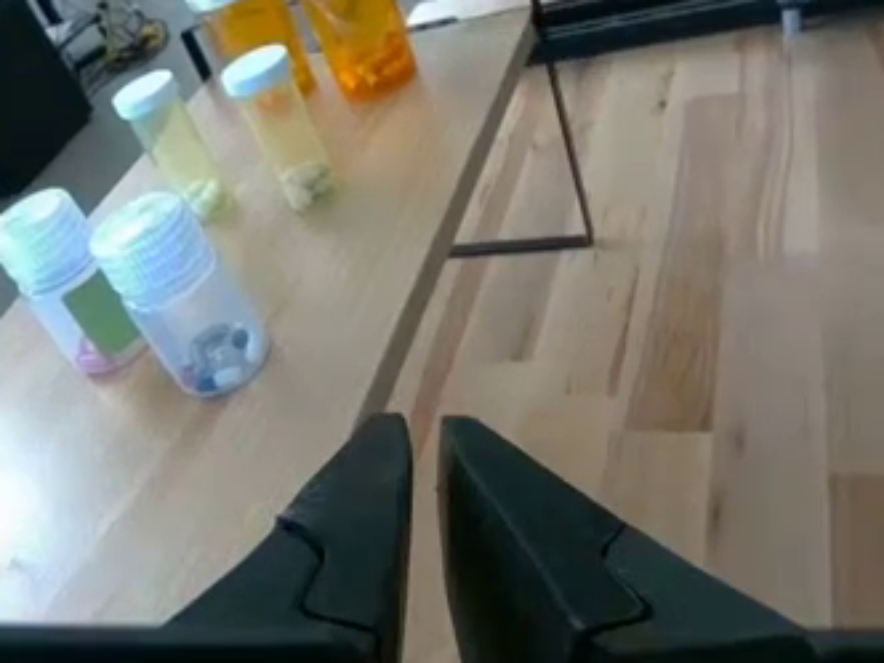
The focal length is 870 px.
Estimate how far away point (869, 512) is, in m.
0.321
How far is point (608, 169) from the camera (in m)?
0.543
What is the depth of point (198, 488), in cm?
24.8
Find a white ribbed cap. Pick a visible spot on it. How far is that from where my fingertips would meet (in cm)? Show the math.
Where the fingertips would meet: at (436, 458), depth: about 11.0 cm
White ribbed cap: at (259, 70), depth: about 31.2 cm
Forward = object depth - fingertip depth = 31.2 - 11.0 = 20.2 cm
Right of the fingertips: about -4.5 cm
Down from the fingertips: about -10.5 cm
Total distance = sqrt(forward^2 + right^2 + down^2) = sqrt(20.2^2 + (-4.5)^2 + (-10.5)^2) = 23.2 cm
